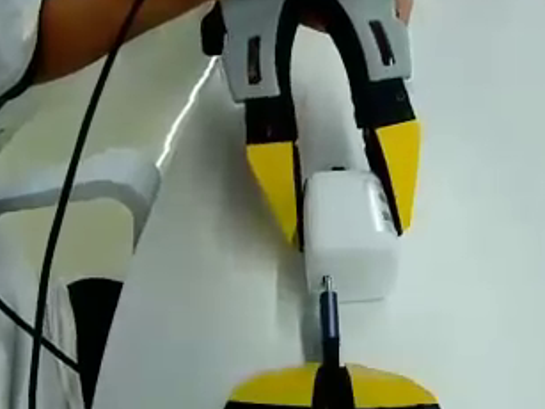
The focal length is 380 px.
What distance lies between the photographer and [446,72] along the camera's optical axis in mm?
332

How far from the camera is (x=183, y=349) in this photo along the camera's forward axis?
0.484 feet

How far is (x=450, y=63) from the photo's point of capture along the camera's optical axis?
1.143ft

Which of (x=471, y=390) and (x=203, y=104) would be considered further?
(x=203, y=104)

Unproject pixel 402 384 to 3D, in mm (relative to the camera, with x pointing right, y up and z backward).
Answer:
(35, -52, -94)

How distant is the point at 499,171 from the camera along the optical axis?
0.21 metres

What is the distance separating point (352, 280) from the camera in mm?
148

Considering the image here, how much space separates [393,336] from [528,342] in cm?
6.1

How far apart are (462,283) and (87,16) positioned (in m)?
0.33

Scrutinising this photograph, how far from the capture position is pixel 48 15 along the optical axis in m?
0.26

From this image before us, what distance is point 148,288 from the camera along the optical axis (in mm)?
173

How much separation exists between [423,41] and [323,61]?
0.484 ft

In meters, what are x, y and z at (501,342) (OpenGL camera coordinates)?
(0.094, -0.059, -0.129)

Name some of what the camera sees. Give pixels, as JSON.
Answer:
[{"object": "black Type-C cable plug", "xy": [325, 315]}, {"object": "white chair", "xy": [71, 189]}]

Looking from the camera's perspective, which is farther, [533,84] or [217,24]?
[533,84]

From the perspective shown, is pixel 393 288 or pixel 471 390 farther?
pixel 393 288

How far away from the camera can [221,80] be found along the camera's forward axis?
0.34m

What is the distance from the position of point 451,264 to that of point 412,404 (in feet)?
0.32
